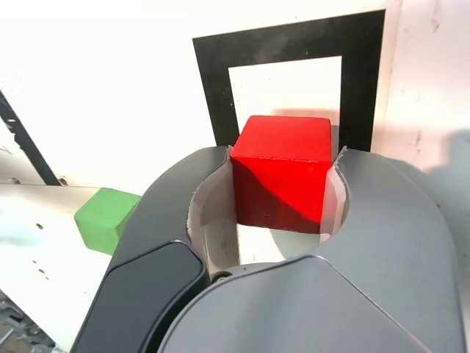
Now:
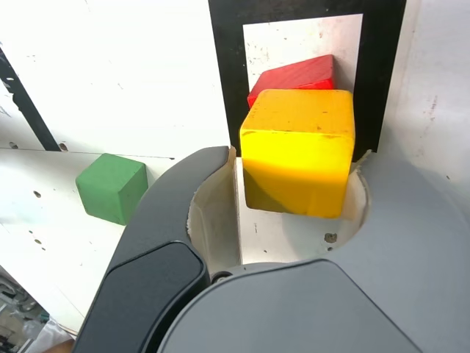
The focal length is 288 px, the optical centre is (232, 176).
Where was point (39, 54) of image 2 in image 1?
[38, 97]
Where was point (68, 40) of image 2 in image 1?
[65, 85]
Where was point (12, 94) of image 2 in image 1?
[13, 134]
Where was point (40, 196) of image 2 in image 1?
[42, 228]
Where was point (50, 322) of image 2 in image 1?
[56, 349]
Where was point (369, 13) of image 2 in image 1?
[347, 55]
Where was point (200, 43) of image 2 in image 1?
[188, 85]
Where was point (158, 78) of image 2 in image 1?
[151, 117]
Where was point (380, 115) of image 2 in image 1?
[366, 148]
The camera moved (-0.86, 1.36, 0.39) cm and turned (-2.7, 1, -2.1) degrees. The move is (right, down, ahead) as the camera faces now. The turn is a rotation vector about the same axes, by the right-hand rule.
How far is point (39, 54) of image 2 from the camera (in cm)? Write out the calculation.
Same point in image 1: (38, 97)
Lens distortion: small
Corrected for the turn = (38, 97) rotated by (2.7, -1, 2.1) degrees = (31, 74)
Shift in y = 74 - 54 = 20 px
Pixels from centre = 74 - 176 = -102 px
Depth = (focal length · move down - pixels from centre · move ahead) / shift = (288 · 1.36 - (-102) · 0.39) / 20 = (391.68 - (-39.78)) / 20 = 431.46 / 20 = 21.6 cm
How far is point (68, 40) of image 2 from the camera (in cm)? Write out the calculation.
Same point in image 1: (65, 85)
Lens distortion: small
Corrected for the turn = (65, 85) rotated by (2.7, -1, 2.1) degrees = (59, 62)
Shift in y = 62 - 40 = 22 px
Pixels from centre = 62 - 176 = -114 px
Depth = (focal length · move down - pixels from centre · move ahead) / shift = (288 · 1.36 - (-114) · 0.39) / 22 = (391.68 - (-44.46)) / 22 = 436.14 / 22 = 19.8 cm
